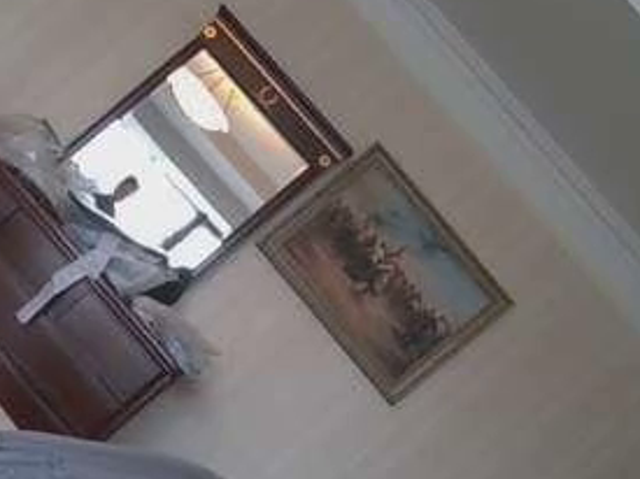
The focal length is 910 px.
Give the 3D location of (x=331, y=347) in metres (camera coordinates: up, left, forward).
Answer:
(-0.417, -0.038, 3.497)

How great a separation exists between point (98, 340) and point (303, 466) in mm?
992

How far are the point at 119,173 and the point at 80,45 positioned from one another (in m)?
0.537

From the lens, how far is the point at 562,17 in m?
3.081

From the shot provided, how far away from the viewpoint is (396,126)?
3.654 metres

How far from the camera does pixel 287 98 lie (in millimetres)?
3522

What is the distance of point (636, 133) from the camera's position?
3.196 m

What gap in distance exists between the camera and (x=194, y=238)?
3.447m

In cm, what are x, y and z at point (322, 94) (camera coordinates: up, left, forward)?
(55.5, 0.3, 363.4)

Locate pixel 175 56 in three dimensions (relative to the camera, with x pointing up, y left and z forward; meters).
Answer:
(0.689, 0.555, 3.508)

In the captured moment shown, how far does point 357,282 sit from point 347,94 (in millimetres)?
735

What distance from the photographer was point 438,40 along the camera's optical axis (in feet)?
12.215

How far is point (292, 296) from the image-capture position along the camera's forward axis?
137.94 inches

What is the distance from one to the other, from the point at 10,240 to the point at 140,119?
79.8 centimetres

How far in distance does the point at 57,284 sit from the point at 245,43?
48.70 inches

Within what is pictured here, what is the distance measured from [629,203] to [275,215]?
1306mm

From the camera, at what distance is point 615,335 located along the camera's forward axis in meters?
3.649

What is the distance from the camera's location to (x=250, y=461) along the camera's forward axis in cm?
339.3
